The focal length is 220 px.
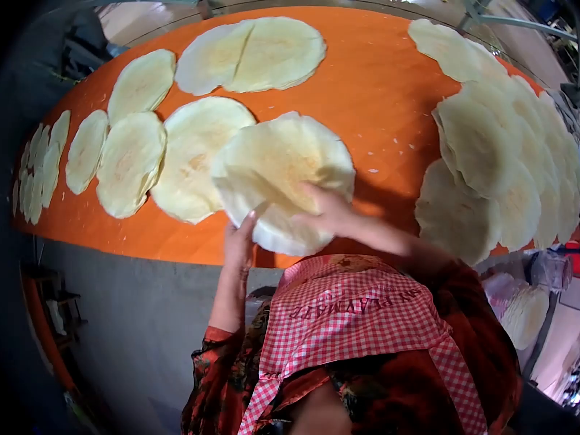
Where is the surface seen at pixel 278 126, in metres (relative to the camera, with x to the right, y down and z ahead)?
(-0.035, -0.250, 0.575)

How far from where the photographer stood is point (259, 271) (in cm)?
135.2

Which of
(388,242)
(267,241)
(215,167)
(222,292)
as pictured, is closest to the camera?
(388,242)

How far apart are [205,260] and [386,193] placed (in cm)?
53.8

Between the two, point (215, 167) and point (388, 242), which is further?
point (215, 167)

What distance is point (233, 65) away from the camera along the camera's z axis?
58.3 centimetres

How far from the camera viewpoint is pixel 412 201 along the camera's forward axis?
569mm

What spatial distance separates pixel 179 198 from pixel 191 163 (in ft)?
0.349

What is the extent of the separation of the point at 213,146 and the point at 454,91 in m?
0.885

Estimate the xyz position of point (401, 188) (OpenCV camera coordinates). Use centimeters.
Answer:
(31.3, -8.3, 57.0)

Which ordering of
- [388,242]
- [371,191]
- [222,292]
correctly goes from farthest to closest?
1. [371,191]
2. [222,292]
3. [388,242]

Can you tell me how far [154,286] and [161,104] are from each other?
142.6cm

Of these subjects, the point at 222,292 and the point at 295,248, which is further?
the point at 295,248

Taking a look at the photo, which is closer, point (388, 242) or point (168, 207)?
point (388, 242)

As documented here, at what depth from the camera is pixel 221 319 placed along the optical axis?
39.0 cm

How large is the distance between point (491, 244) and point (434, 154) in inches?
15.45

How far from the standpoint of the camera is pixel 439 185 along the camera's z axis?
0.555 m

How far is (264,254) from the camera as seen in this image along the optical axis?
1.873 feet

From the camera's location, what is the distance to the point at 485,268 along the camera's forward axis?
134.2 centimetres

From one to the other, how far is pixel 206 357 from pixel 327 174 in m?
0.509

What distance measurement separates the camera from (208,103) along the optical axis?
1.945 feet

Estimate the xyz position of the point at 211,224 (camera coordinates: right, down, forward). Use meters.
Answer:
(-0.217, 0.019, 0.588)

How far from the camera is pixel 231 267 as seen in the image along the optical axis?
0.414m
